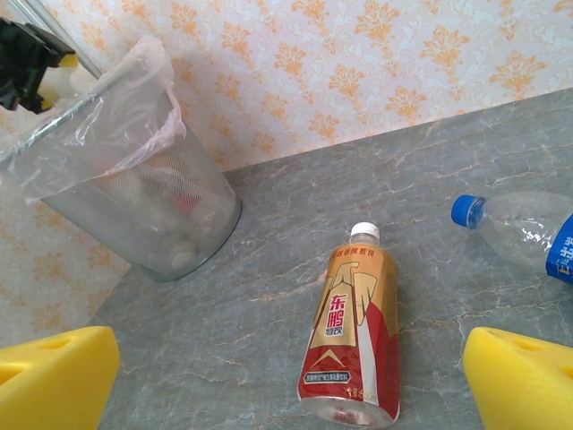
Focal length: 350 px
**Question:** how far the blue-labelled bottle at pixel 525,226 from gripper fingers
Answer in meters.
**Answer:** approx. 0.254 m

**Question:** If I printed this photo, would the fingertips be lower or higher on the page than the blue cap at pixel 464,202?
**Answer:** lower

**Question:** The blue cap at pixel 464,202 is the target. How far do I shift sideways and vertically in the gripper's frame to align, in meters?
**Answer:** right by 0.161 m, down by 0.060 m

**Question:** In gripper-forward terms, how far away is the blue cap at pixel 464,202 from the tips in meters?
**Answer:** approx. 0.226 m

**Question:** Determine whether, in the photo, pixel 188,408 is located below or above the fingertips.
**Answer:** below

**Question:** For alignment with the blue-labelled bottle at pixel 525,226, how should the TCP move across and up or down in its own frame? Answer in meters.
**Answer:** right by 0.182 m, down by 0.055 m

